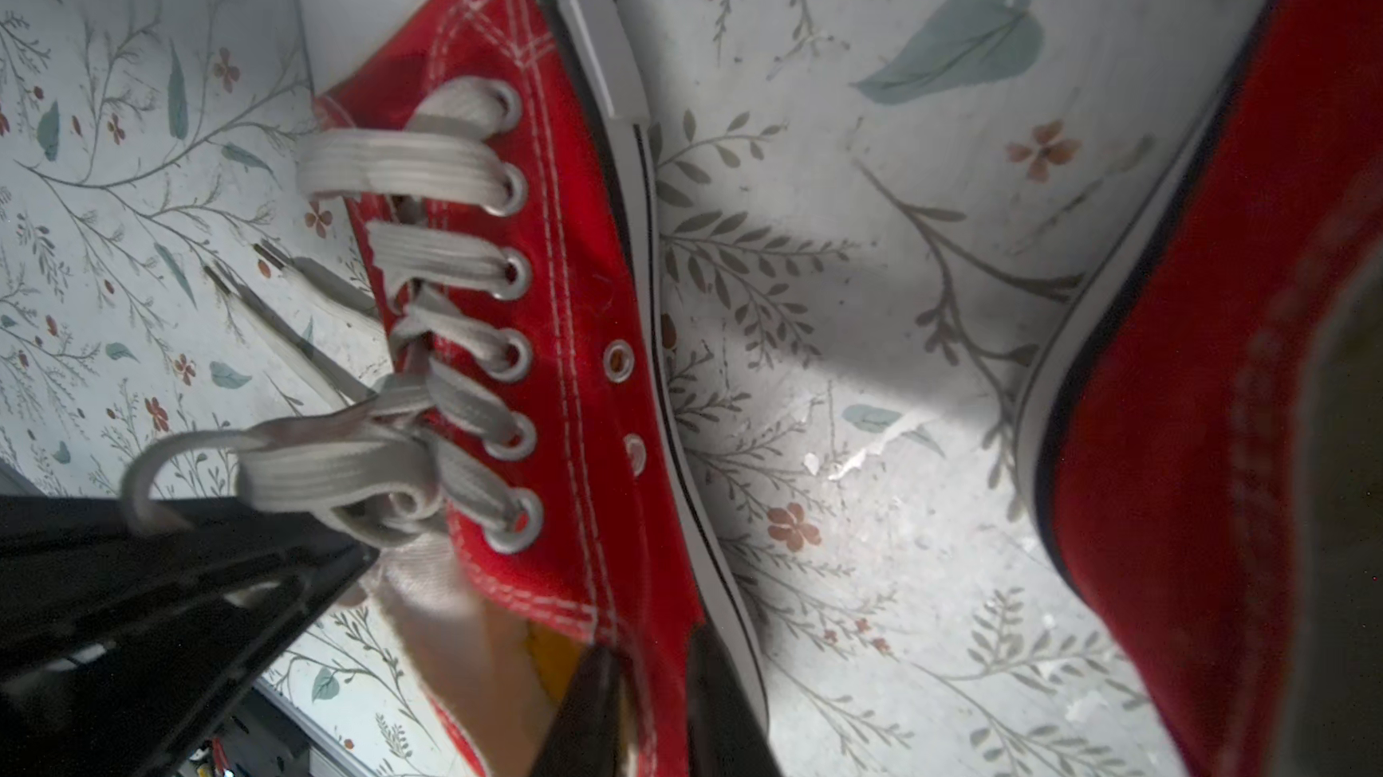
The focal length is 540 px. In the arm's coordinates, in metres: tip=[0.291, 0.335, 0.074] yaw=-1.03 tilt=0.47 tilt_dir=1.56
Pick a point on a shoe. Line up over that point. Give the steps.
Shoe: at (1234, 432)
Spot straight below the gripper: (663, 657)
Error right in the picture ≈ 0.068 m
Error up in the picture ≈ 0.049 m
Picture right, in the arm's axes = (cos(yaw), sin(yaw)) = (cos(-1.03), sin(-1.03)) = (0.515, -0.857)
Picture up, in the arm's axes = (-sin(yaw), cos(yaw)) = (0.857, 0.515)
Move = error right × picture right + error up × picture up = 0.068 × (0.515, -0.857) + 0.049 × (0.857, 0.515) = (0.077, -0.033) m
Goal = tip + move = (0.291, 0.335) + (0.077, -0.033) = (0.368, 0.302) m
Distance to move = √(0.077² + (-0.033)²) = 0.084 m
Already lined up (within 0.02 m)? 0.084 ≥ 0.02, so no
